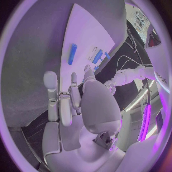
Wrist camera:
Could you work out the distance between pixel (125, 70) and the cylinder at pixel (72, 53)? 45.1cm
Does the cylinder at pixel (72, 53) sit beyond the 5cm mark from the camera? Write 1 for yes and 0 for no. 1
Say the depth of pixel (90, 47). 15.5cm
